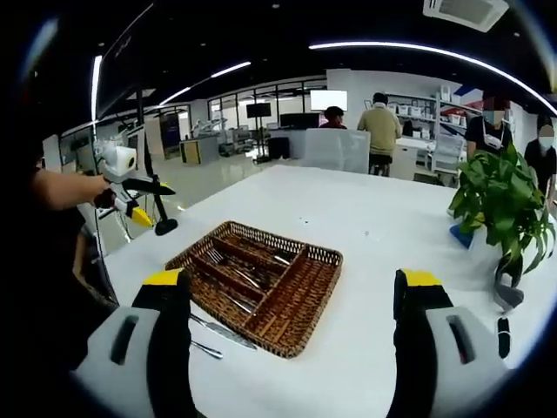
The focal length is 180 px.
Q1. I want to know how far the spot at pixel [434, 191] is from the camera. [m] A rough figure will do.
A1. 0.74 m

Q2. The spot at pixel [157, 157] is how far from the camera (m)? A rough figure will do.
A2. 5.21 m

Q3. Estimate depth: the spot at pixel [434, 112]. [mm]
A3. 3159 mm

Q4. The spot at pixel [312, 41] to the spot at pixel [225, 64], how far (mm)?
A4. 2349 mm

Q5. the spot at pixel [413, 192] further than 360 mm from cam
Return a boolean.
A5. true

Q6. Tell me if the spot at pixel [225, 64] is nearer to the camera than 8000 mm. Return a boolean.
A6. true

